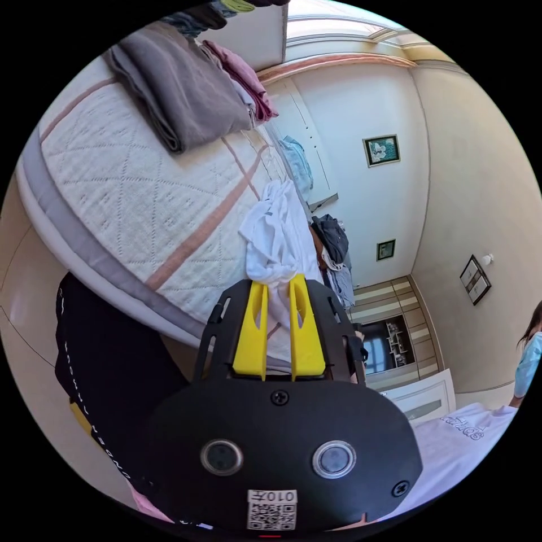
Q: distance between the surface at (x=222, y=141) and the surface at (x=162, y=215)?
15.5 cm
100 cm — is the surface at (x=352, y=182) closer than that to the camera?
No
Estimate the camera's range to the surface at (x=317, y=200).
248.1 cm
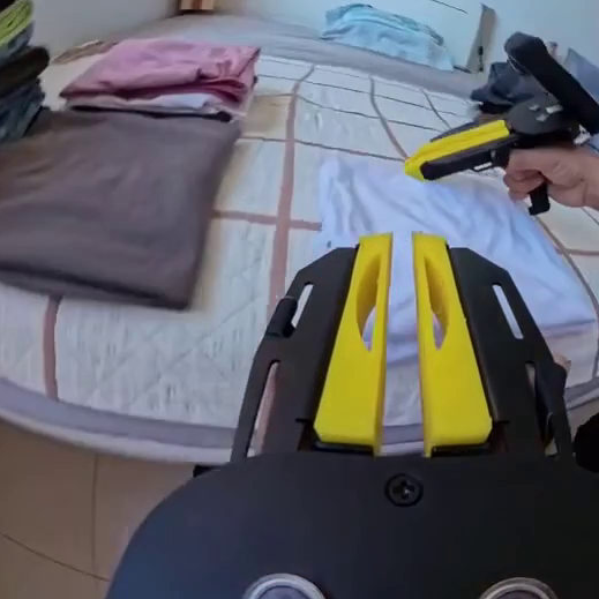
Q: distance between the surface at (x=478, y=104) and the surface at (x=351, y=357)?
114.1 cm
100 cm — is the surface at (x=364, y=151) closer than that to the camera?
Yes
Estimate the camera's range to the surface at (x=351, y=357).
8.2 cm
